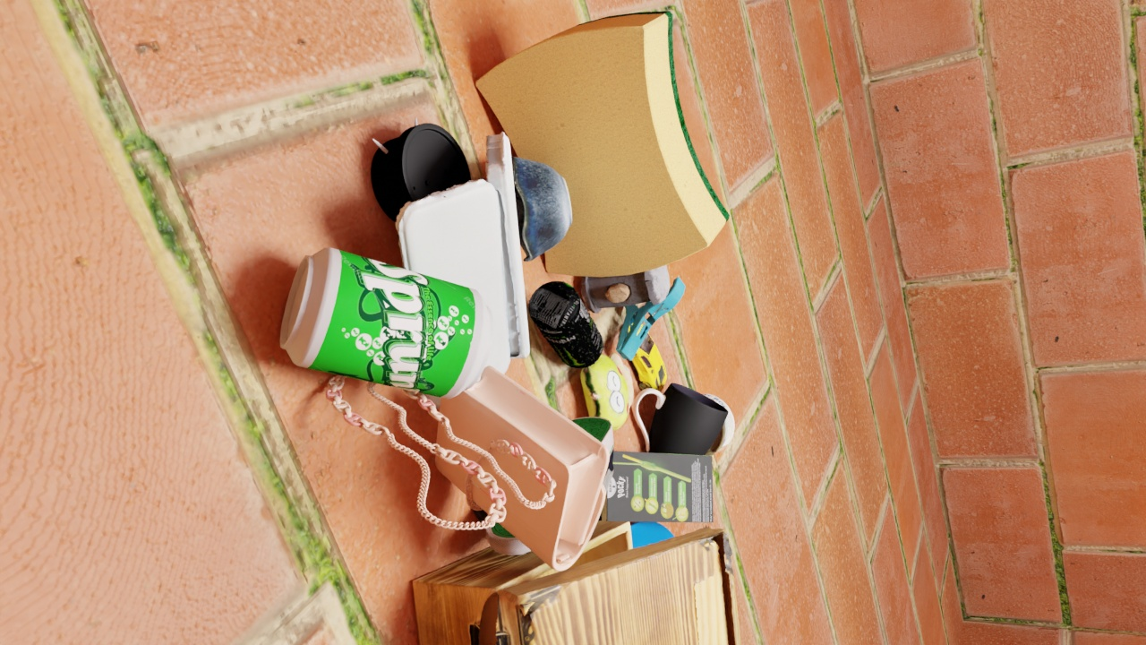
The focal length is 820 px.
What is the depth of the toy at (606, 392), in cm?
96.7
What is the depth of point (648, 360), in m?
1.050
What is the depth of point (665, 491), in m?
0.969
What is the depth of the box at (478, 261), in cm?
72.6
